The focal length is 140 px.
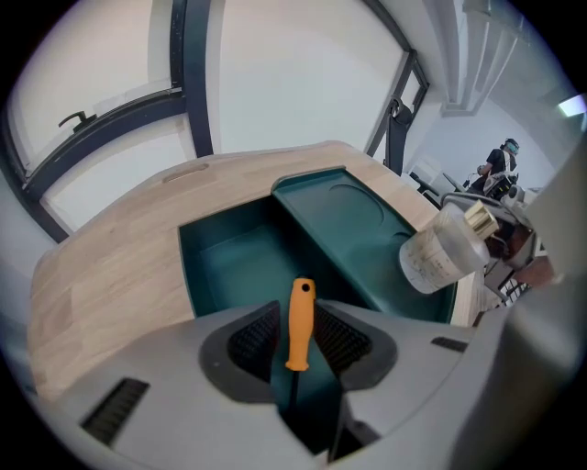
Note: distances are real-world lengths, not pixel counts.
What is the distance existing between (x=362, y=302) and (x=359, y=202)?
0.122 m

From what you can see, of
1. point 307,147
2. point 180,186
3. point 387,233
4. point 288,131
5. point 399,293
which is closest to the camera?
point 399,293

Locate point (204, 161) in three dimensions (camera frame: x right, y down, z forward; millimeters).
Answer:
(-229, -192, 297)

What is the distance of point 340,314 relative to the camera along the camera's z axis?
0.082m

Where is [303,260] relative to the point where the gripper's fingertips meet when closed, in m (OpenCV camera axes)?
(0.005, -0.021, 0.067)

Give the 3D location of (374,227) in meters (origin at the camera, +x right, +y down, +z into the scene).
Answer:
(0.093, -0.009, 0.145)

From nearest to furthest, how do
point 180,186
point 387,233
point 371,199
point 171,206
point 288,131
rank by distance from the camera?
point 387,233, point 371,199, point 171,206, point 180,186, point 288,131

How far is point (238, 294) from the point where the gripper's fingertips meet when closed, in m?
0.078

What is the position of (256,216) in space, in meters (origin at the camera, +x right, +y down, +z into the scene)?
(-0.047, -0.025, 0.175)

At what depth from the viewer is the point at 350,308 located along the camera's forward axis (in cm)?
8.8

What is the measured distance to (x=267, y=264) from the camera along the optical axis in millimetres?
168

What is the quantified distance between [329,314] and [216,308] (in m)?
0.120

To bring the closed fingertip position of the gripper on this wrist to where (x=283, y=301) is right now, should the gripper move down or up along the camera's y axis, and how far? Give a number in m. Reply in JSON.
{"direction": "down", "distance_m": 0.021}

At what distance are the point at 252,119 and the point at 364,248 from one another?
766 mm

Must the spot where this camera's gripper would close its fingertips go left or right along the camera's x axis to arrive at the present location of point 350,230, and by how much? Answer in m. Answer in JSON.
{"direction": "right", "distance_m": 0.052}

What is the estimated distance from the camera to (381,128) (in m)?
1.155

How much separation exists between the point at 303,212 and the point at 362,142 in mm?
1624

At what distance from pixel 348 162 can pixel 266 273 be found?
0.457m

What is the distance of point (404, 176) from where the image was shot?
4.769 ft

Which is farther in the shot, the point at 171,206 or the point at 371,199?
the point at 171,206

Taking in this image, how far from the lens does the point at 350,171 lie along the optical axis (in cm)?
38.1

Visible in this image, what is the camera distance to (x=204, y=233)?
0.480 feet

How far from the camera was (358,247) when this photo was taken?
0.413 feet

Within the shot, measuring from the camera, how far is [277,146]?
2.463 feet

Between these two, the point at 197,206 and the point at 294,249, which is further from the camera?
the point at 197,206

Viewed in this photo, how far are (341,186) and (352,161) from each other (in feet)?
1.172

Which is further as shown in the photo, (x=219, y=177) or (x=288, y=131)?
(x=288, y=131)
